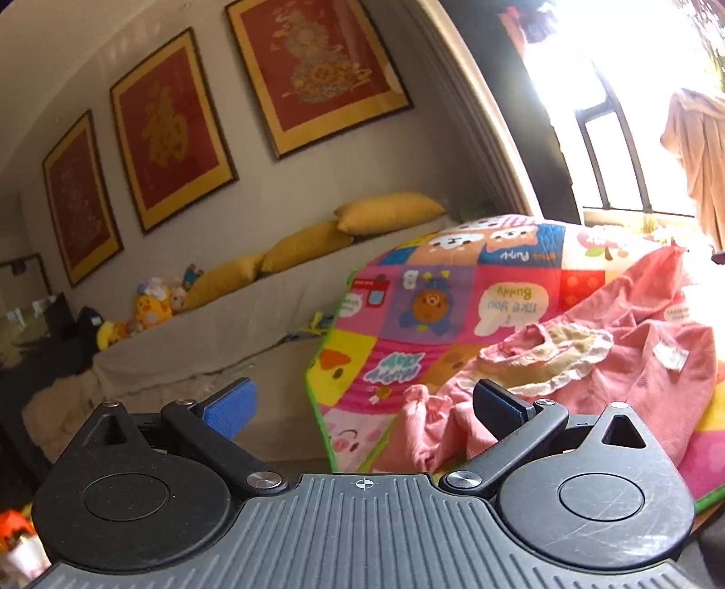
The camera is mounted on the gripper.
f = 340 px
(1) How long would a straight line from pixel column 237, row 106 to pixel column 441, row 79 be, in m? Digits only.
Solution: 1.015
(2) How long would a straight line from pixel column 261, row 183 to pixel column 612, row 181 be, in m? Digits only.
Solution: 3.094
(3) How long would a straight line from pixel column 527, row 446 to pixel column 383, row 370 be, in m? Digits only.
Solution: 0.659
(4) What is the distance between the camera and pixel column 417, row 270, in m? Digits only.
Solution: 0.819
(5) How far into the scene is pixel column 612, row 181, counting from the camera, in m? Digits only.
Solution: 2.459
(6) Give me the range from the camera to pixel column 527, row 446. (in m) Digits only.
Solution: 0.072
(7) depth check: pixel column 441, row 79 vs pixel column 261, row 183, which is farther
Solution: pixel column 261, row 183
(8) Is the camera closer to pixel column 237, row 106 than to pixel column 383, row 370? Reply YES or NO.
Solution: NO.
